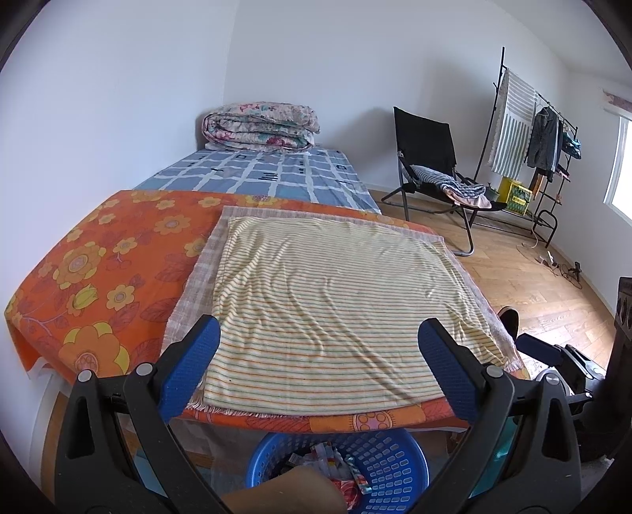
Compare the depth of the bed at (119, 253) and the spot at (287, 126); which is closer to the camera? The bed at (119, 253)
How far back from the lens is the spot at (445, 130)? Around 1.6 meters
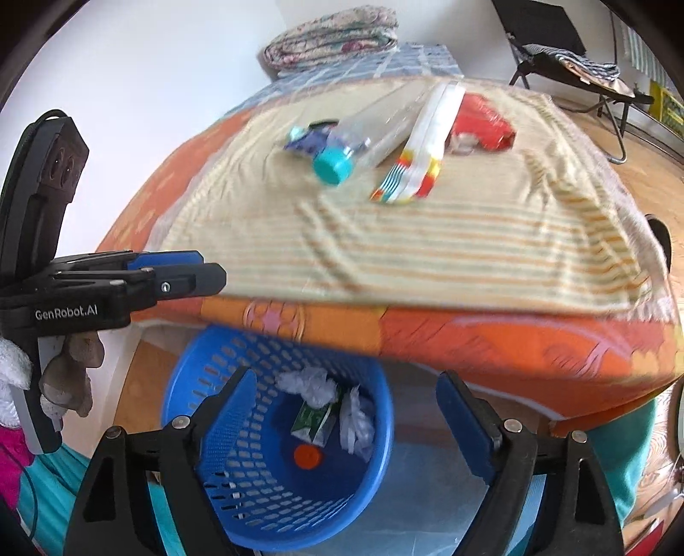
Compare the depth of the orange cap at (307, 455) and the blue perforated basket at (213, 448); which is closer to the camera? The blue perforated basket
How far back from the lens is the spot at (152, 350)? Around 0.7 meters
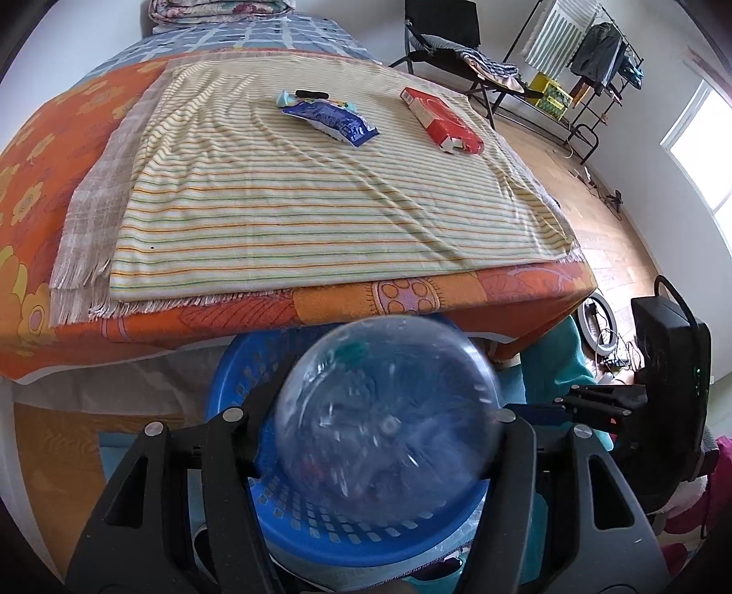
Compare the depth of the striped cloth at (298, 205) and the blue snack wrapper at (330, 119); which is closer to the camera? The striped cloth
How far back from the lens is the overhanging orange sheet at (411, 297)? Around 0.2 meters
